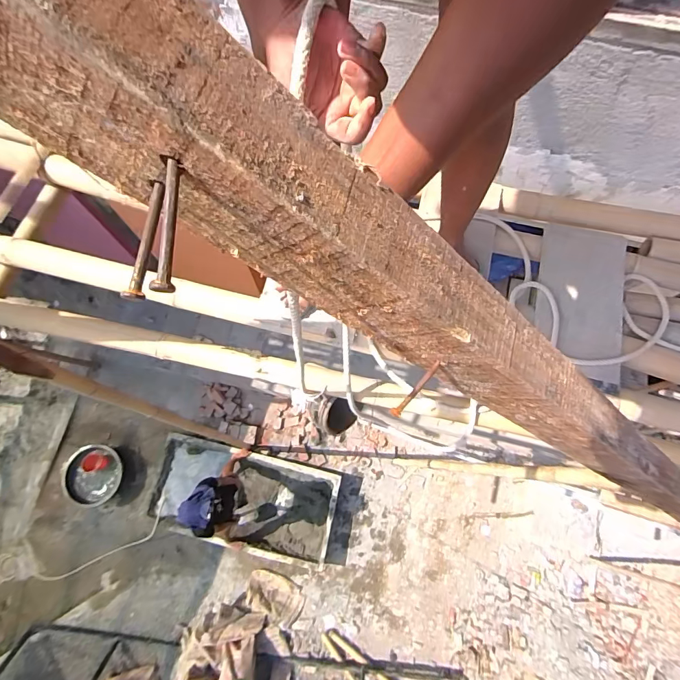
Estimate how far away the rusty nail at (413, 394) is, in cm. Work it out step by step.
Endpoints: (440, 365), (392, 415)
Real size: about 4.2 cm
Size in pixels = sqrt((440 - 392)^2 + (415 - 365)^2) = 69 px
Focal length: about 400 px
Distance from the camera = focal length * real size / size in pixels = 400 * 4.2 / 69 = 24.3 cm
